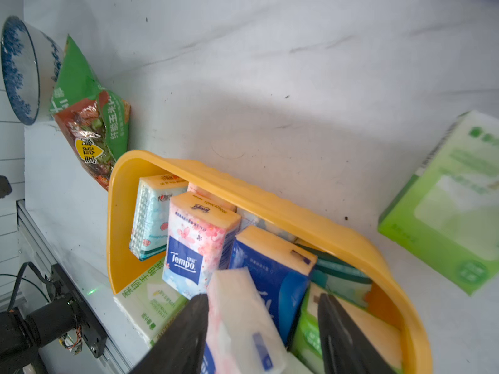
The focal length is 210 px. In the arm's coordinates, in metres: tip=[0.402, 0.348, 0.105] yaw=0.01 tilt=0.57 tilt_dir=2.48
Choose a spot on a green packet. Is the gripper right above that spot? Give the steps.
Green packet: pixel (484, 198)
Spot straight below the gripper: (286, 276)
Gap right in the picture ≈ 0.087 m
Gap up in the picture ≈ 0.046 m
Picture right, in the arm's axes = (cos(yaw), sin(yaw)) = (cos(0.01), sin(0.01)) = (1.000, 0.010)
Picture up, in the arm's axes = (-sin(yaw), cos(yaw)) = (-0.010, 1.000)
Move = gap right × picture right + gap up × picture up = 0.087 × (1.000, 0.010) + 0.046 × (-0.010, 1.000) = (0.087, 0.047) m
Goal = tip + move = (0.402, 0.348) + (0.087, 0.047) = (0.489, 0.395) m
Distance to move = √(0.087² + 0.047²) = 0.099 m
Lined up (within 0.02 m)? 0.099 ≥ 0.02, so no
